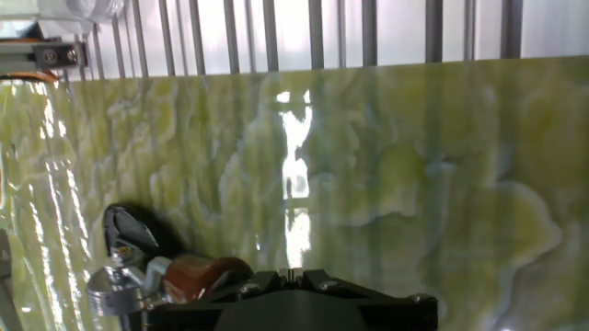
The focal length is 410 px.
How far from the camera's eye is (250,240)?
362 millimetres

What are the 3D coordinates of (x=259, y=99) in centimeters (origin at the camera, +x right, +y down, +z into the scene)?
(-2.9, -4.8, 32.4)

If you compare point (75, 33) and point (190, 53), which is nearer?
point (190, 53)

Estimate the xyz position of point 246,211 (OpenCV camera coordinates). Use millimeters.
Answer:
(-44, 43, 359)

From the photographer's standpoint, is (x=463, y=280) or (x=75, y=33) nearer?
(x=463, y=280)

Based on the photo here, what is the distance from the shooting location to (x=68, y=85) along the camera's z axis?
0.496m

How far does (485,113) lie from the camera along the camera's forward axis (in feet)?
0.749

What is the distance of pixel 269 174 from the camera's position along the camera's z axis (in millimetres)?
334

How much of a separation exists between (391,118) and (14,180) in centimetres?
64.5

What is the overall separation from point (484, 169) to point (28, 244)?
0.713 m

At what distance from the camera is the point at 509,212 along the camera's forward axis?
0.759 feet

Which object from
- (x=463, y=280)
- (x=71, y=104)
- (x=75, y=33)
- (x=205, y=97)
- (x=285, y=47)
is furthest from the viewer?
(x=71, y=104)

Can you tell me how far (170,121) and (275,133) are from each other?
5.06 inches

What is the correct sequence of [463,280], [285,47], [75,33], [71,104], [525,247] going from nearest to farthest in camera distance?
[525,247] → [463,280] → [285,47] → [75,33] → [71,104]

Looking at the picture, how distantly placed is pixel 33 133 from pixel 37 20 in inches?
6.85

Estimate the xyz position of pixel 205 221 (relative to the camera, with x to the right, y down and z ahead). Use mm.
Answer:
(-87, 57, 395)

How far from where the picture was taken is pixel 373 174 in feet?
0.910

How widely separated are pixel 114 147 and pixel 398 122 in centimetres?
33.5

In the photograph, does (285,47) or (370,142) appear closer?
(370,142)

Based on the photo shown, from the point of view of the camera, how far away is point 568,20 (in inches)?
7.84

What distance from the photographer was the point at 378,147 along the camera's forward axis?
0.888ft

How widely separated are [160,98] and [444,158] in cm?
27.0

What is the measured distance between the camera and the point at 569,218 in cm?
21.5
